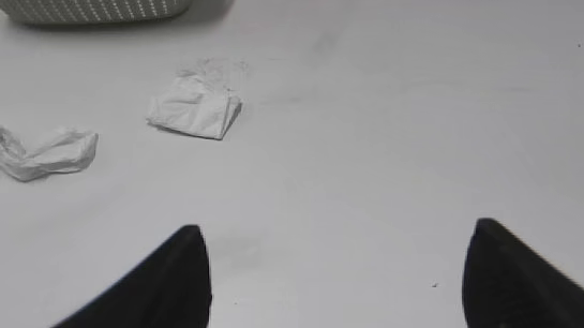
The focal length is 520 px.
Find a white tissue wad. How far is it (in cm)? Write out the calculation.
Pixel: (196, 108)
Endpoints: (161, 95), (235, 115)
Size in the image = √((235 - 161)² + (115 - 95)²) = 77 px
Actual size ≈ 6.2 cm
Distance = focal length × actual size / size in the image = 520 × 6.2 / 77 = 41.9 cm
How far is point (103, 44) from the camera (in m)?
0.488
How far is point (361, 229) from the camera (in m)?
0.364
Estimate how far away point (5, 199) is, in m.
0.379
